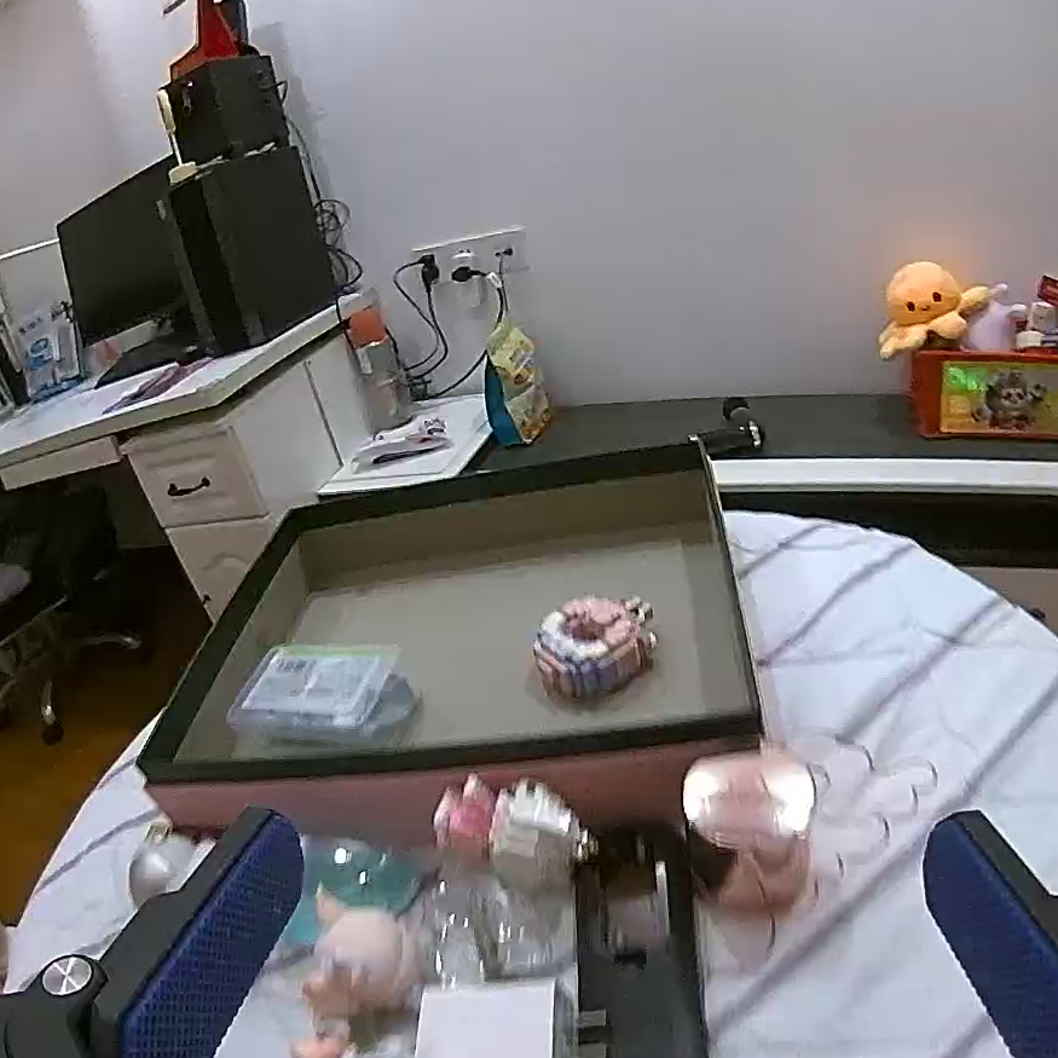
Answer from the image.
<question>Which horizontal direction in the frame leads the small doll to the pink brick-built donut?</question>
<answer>right</answer>
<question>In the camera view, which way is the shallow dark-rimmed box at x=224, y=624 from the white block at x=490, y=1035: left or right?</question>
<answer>left</answer>
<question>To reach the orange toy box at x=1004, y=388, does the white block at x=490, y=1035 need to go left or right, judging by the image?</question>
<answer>right</answer>
